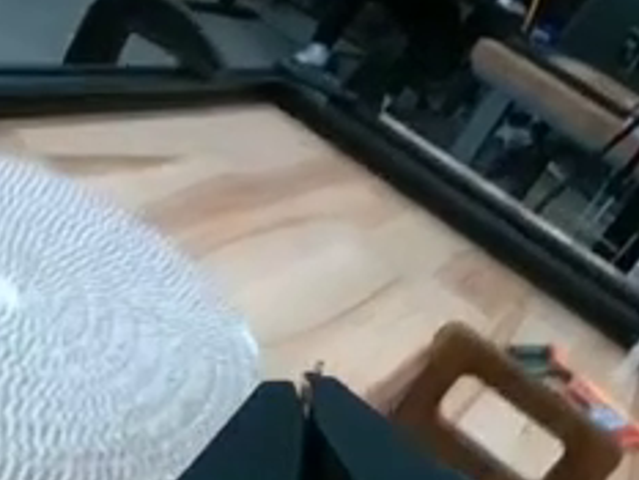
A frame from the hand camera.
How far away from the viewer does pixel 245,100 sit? That's 634 millimeters.
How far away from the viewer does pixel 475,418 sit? That's 401 millimeters.
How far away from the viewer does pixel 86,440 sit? That's 243 millimeters.
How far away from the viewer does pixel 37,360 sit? That's 261 millimeters.
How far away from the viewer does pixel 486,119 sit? That's 1912 millimeters.
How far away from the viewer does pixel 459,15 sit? That's 3467 millimeters.
